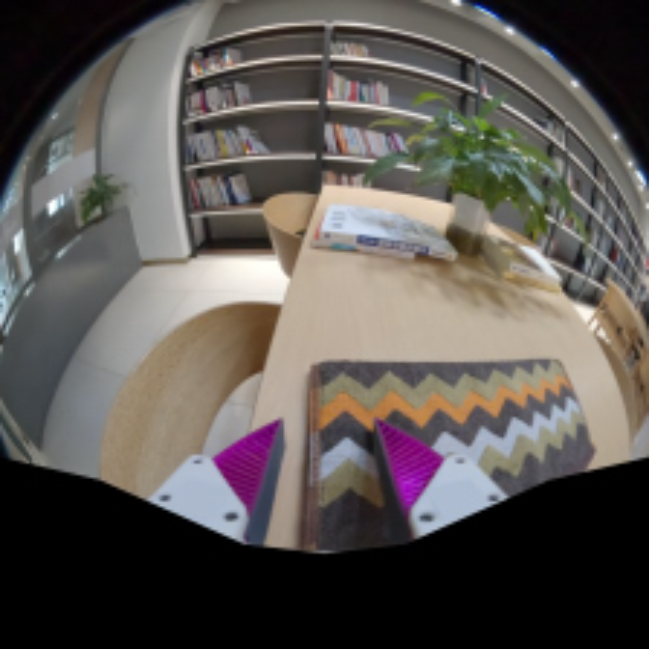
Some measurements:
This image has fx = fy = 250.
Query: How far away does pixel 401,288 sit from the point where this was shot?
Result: 36.5 cm
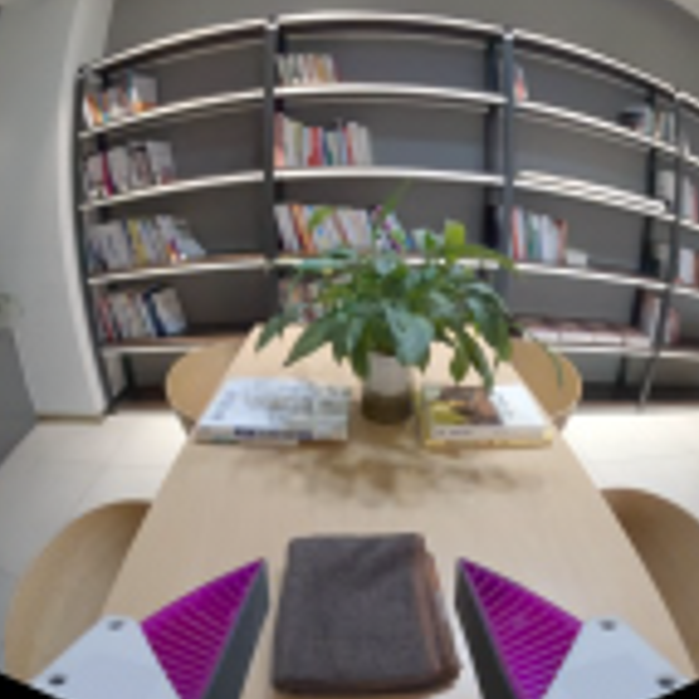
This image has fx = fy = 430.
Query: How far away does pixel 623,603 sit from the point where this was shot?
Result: 36.1 cm
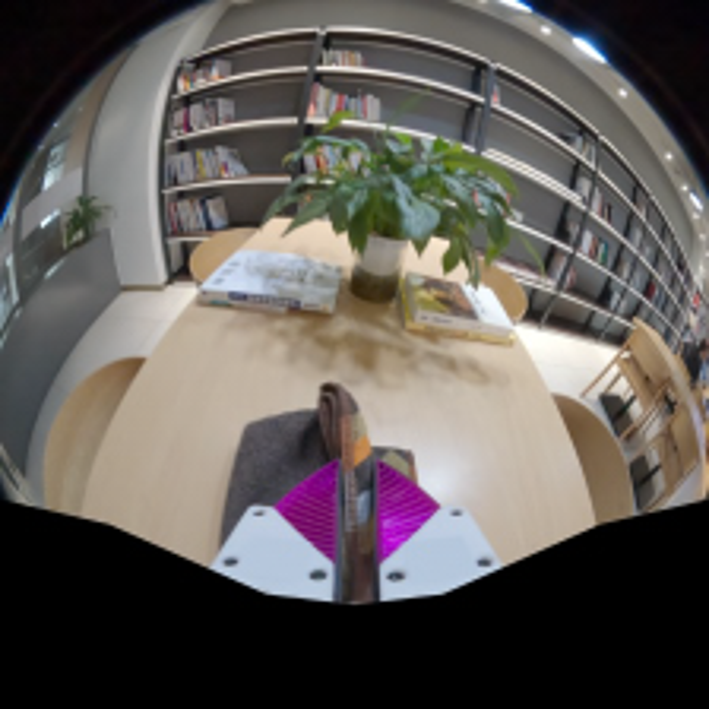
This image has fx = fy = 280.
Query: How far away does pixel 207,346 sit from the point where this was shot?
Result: 38.6 cm
